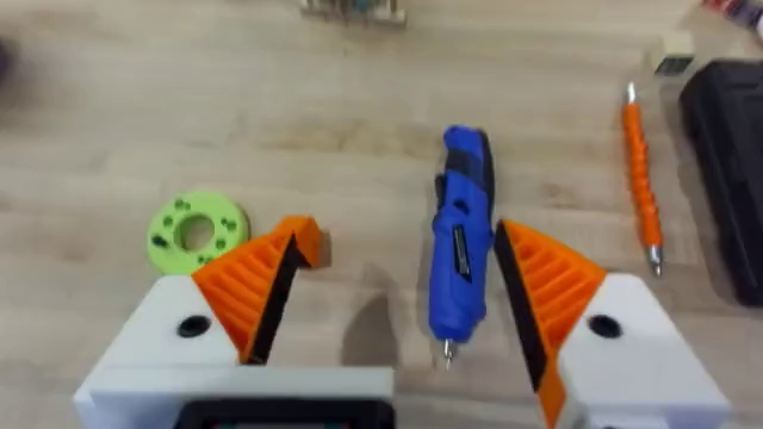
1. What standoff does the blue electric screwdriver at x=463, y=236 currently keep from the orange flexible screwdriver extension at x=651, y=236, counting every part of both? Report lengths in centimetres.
14 cm.
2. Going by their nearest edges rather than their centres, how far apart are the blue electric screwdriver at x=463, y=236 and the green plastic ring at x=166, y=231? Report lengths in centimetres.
17 cm.
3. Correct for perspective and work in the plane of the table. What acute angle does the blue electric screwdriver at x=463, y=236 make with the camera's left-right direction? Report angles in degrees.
84 deg.
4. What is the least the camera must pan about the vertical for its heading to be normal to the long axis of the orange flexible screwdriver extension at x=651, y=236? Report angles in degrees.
85 deg.
